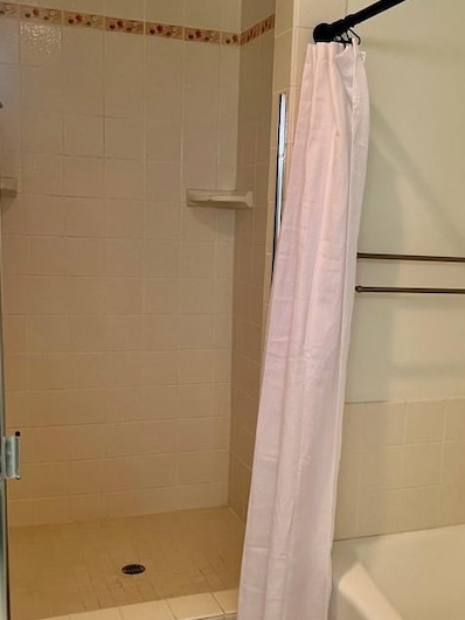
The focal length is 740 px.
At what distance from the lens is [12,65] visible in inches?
109

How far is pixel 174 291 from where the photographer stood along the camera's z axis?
3064 millimetres

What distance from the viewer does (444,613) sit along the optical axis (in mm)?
2236

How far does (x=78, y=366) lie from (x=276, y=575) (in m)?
1.32

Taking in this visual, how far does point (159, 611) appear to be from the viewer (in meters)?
2.21

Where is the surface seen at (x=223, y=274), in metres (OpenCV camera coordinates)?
(-0.04, -0.14, 3.12)

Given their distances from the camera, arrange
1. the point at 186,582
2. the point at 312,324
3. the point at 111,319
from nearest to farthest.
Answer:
the point at 312,324
the point at 186,582
the point at 111,319

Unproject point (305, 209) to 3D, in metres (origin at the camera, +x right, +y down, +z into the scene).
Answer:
(0.19, -0.26, 1.99)

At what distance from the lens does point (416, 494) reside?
2.35m

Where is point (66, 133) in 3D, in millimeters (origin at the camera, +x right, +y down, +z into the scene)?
(-617, -650, 2863)

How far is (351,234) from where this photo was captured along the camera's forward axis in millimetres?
2015

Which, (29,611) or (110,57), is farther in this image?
(110,57)

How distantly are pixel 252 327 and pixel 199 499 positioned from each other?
0.84m

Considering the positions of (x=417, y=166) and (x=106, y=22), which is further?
(x=106, y=22)

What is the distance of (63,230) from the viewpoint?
2900mm

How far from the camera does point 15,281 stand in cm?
286

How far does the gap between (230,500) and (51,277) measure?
1213 millimetres

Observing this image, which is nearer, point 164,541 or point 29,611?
point 29,611

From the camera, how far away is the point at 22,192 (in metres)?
2.84

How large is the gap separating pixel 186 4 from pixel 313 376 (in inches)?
66.1

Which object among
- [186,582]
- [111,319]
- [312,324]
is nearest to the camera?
[312,324]

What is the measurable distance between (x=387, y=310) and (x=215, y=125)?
1185 mm

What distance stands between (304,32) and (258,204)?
0.83 m
